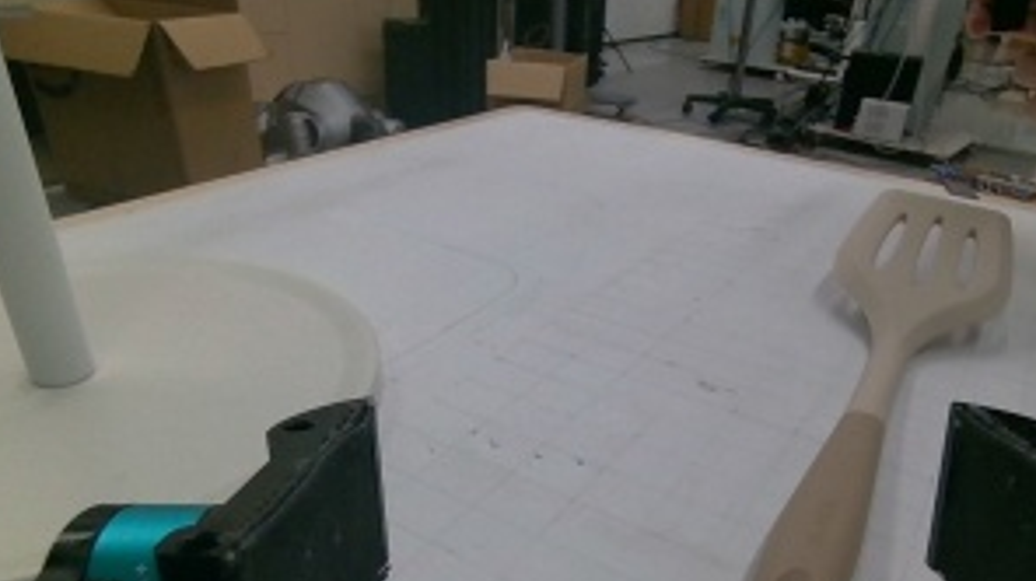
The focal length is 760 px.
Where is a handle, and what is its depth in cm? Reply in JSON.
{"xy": [813, 544], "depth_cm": 19.7}
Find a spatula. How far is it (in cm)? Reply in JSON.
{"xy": [890, 260], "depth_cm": 36.3}
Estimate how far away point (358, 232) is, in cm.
42.1
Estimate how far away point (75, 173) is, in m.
2.178
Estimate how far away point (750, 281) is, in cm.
39.4
